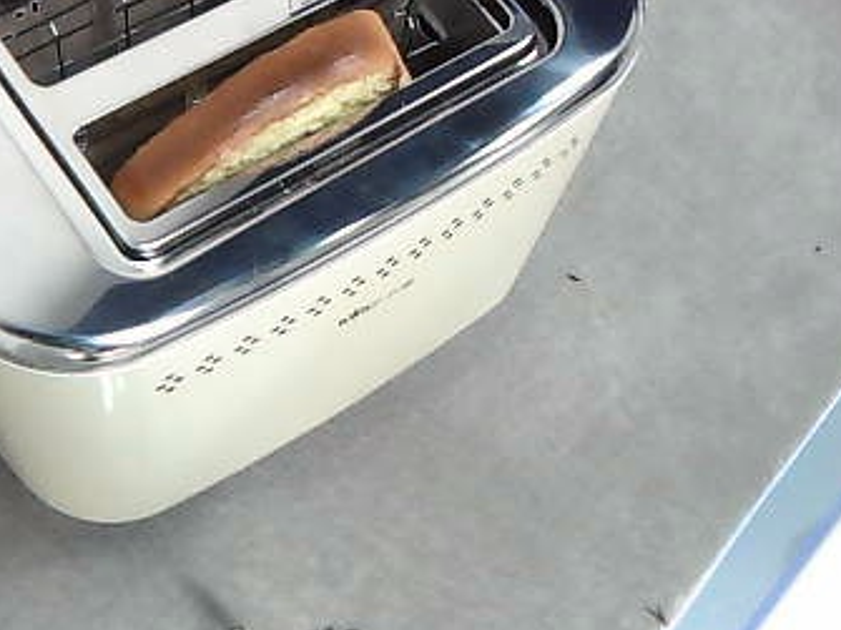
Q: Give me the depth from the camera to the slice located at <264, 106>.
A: 31.2 cm
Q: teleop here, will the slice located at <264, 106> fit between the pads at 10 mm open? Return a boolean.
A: False
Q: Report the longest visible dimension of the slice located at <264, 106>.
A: 9.2 cm
